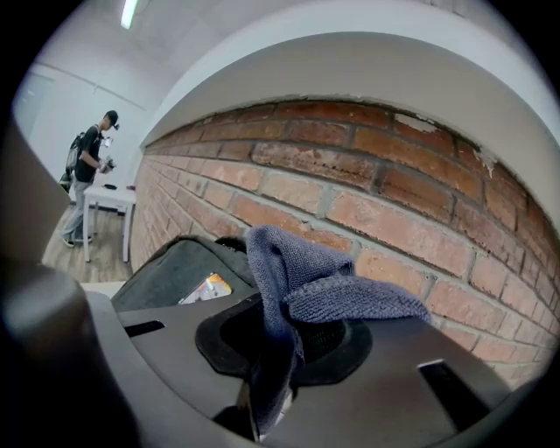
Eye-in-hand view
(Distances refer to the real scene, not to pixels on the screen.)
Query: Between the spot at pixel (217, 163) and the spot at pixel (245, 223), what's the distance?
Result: Just about 20 centimetres.
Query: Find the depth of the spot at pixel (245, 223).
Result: Roughly 24 centimetres from the viewpoint.
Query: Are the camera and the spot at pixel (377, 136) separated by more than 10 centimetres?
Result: yes
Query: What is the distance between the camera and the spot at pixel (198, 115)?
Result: That's 32 centimetres.
